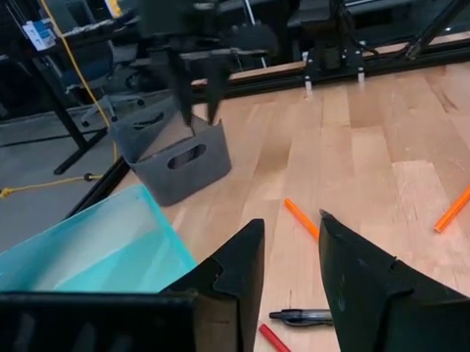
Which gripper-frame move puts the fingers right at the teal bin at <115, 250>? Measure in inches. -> 7.9 inches left, 6.6 inches down and 9.8 inches forward.
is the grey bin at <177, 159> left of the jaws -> Yep.
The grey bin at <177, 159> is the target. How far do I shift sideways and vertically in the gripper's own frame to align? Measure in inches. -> 5.1 inches left and 2.6 inches down.
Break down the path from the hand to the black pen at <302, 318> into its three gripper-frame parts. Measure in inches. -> 0.8 inches right, 5.7 inches down and 4.5 inches forward.
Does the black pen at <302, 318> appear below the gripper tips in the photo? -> Yep.
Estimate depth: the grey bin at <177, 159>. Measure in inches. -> 17.0 inches.
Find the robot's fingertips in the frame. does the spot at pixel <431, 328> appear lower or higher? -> Lower.
